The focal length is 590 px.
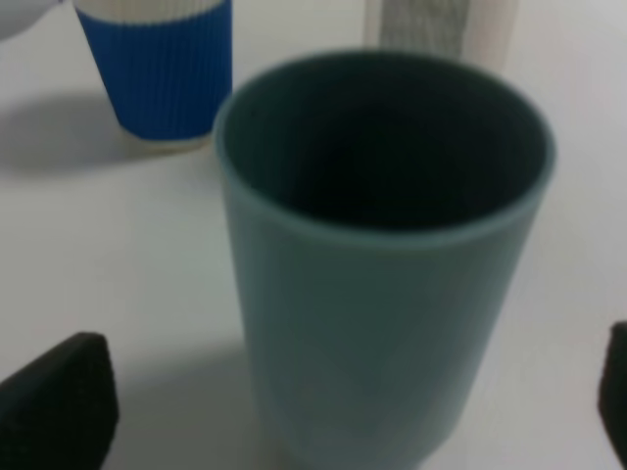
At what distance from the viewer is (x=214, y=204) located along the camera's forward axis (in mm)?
310

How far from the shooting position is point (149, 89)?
294 millimetres
